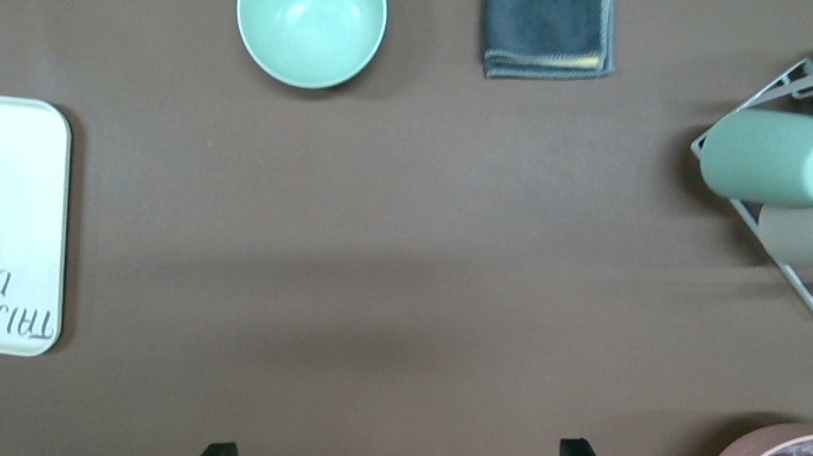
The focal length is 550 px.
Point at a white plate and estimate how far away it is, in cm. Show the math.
Position in the image: (27, 132)
Endpoints: (28, 100), (28, 355)
Apparent size = 355 - 100 = 255 px
Actual size ≈ 26.7 cm
Distance from the camera = focal length * actual size / apparent size = 550 * 26.7 / 255 = 57.6 cm
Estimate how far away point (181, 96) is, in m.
0.55
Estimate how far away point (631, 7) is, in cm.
51.9
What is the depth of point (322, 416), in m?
0.57
